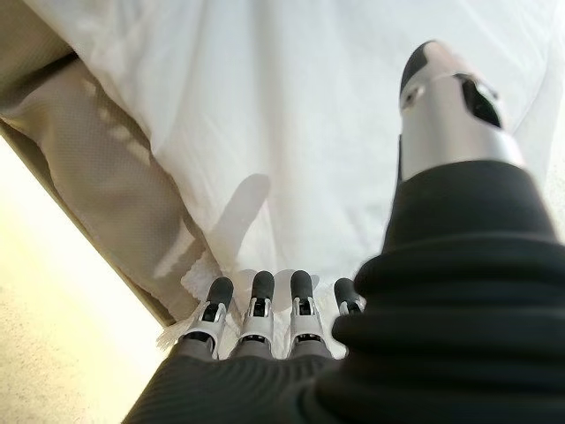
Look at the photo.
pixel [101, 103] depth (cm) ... 26.1
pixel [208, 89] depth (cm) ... 21.1
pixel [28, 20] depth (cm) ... 21.0
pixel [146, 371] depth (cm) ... 45.7
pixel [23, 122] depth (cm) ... 25.7
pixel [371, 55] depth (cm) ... 24.0
